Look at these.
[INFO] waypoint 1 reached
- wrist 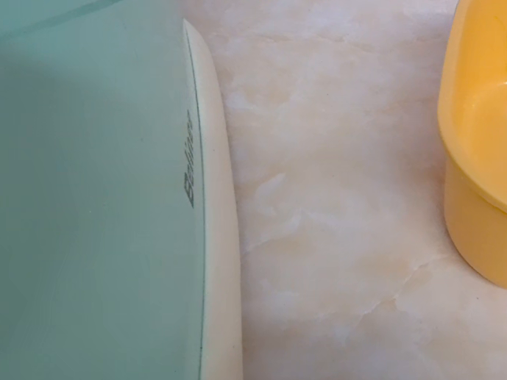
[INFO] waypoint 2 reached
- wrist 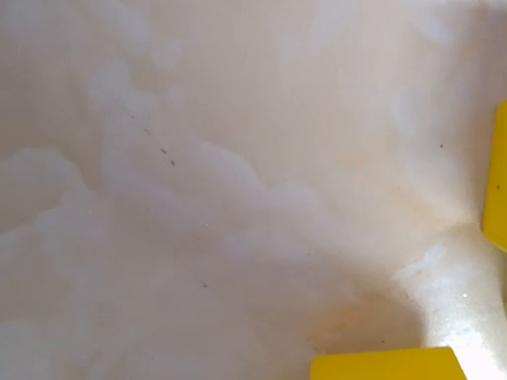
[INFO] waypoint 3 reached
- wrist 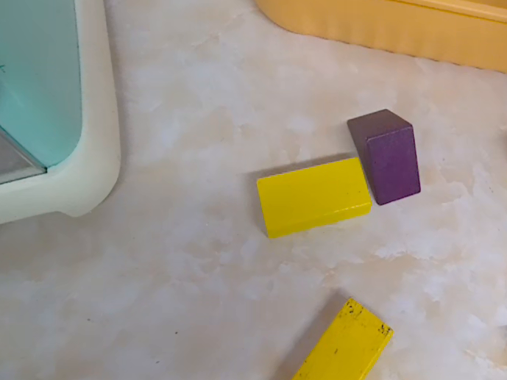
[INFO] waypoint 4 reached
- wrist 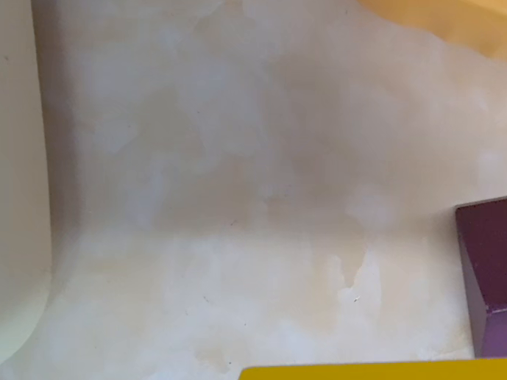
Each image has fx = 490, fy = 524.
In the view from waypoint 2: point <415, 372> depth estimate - 3.7 inches.
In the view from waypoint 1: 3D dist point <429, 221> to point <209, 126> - 4.3 inches.
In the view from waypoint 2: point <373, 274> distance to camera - 4.1 inches.
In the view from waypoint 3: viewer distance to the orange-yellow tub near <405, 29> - 11.5 inches.
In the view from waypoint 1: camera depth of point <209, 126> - 9.2 inches.
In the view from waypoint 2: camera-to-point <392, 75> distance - 3.9 inches.
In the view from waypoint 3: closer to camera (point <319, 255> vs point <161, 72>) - Point <319, 255>.
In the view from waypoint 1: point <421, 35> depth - 12.5 inches.
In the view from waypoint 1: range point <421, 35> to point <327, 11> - 2.7 inches.
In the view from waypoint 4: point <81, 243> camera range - 7.4 inches.
